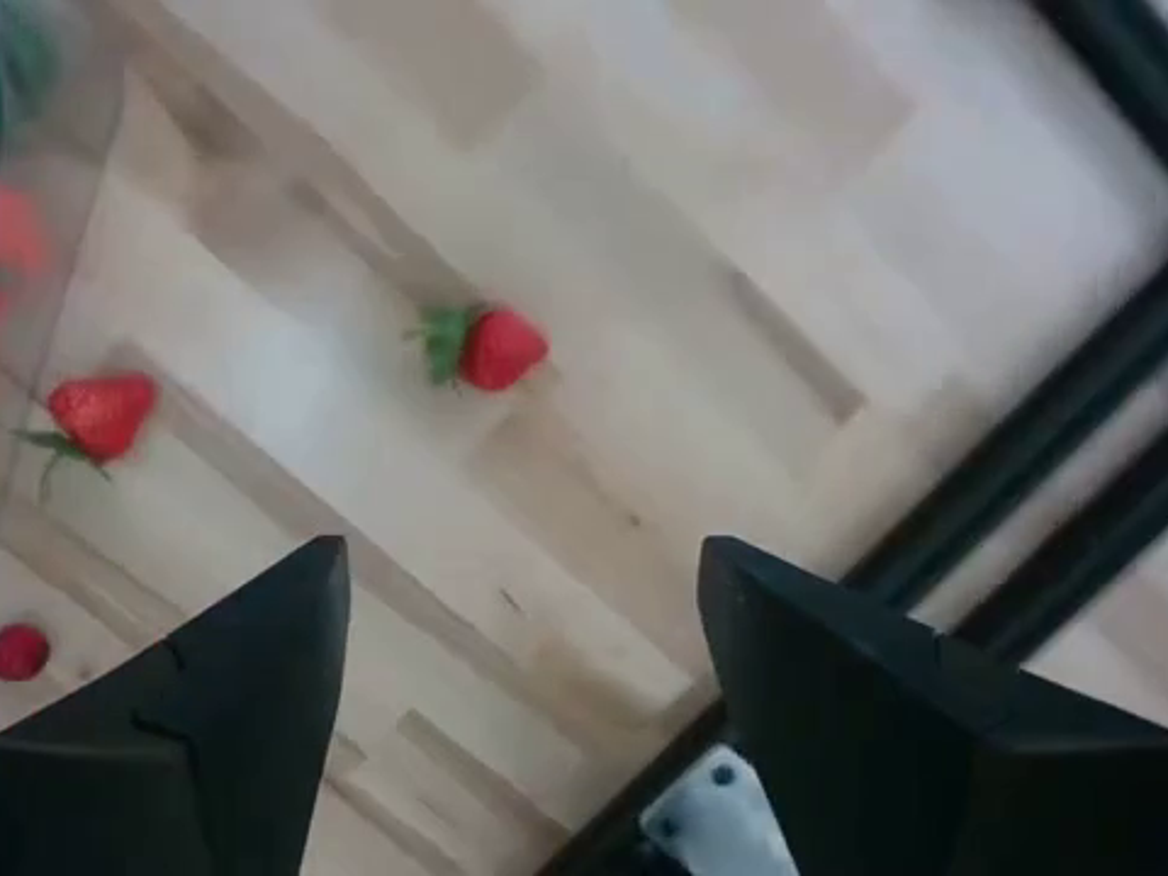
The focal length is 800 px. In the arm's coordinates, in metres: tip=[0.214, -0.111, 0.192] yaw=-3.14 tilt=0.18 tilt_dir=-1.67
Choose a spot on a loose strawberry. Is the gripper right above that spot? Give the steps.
Loose strawberry: at (492, 346)
Where the gripper would land: (491, 397)
Gap right in the picture ≈ 0.000 m
Gap up in the picture ≈ 0.018 m
Picture right, in the arm's axes = (cos(yaw), sin(yaw)) = (cos(-3.14), sin(-3.14)) = (-1.000, -0.002)
Picture up, in the arm's axes = (-sin(yaw), cos(yaw)) = (0.002, -1.000)
Move = gap right · picture right + gap up · picture up = 0.000 · (-1.000, -0.002) + 0.018 · (0.002, -1.000) = (0.000, -0.018) m
New position = tip + move = (0.214, -0.111) + (0.000, -0.018) = (0.214, -0.129) m
Length of the move = √(0.000² + (-0.018)²) = 0.018 m
Lined up (within 0.02 m)? 0.018 < 0.02, so yes
